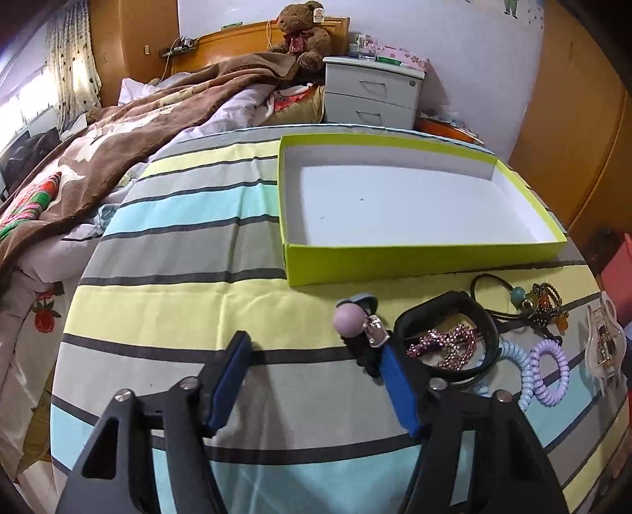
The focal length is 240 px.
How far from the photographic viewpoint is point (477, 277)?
14.8cm

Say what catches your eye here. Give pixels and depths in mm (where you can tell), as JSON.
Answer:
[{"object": "black bangle", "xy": [447, 303]}, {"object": "pink ball", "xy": [349, 321], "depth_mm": 101}, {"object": "grey nightstand", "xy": [370, 95], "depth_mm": 759}, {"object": "purple spiral tie", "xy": [552, 371]}, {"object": "green box", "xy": [418, 269], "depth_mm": 143}, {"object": "brown blanket", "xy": [117, 150]}]

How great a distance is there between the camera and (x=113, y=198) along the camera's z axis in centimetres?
31.9

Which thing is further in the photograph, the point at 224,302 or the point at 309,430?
the point at 224,302

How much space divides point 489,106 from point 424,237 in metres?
1.407

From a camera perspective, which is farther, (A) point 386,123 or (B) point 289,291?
(A) point 386,123

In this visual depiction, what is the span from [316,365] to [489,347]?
9.6 centimetres

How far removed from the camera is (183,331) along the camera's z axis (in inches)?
4.88

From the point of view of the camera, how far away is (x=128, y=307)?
0.130 meters

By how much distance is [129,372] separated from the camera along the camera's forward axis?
105mm

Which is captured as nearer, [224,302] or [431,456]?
[431,456]

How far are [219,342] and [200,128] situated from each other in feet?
1.751

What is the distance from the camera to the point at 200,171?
0.230 metres

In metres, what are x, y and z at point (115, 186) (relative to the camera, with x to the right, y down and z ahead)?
(-0.375, -0.163, 0.329)

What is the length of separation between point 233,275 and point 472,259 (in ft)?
0.522

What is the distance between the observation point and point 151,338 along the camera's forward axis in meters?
0.119

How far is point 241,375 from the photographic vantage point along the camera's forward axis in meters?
0.098

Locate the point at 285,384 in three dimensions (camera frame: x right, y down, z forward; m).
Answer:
(-0.013, 0.055, 0.111)
